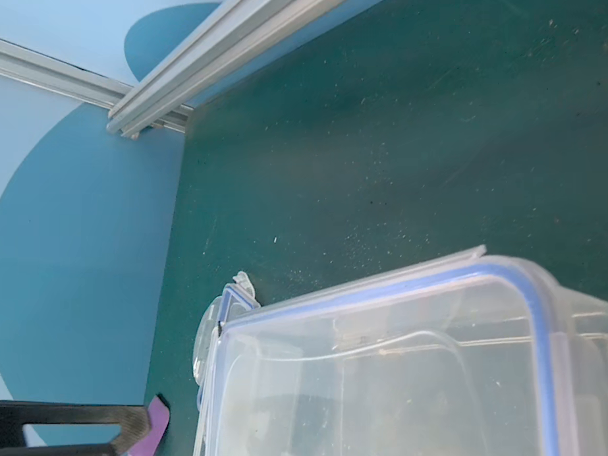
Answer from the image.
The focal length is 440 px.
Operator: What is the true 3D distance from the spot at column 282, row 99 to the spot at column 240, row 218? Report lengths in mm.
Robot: That's roughly 131 mm.
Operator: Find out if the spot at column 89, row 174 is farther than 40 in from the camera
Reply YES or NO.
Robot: NO.
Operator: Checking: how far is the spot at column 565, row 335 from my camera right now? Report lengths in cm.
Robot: It's about 10.6 cm away.
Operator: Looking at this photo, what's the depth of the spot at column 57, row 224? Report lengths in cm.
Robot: Close to 72.3 cm.
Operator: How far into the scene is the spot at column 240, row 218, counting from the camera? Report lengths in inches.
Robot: I'd say 21.2 in.
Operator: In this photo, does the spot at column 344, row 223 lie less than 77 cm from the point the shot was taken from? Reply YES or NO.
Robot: YES.
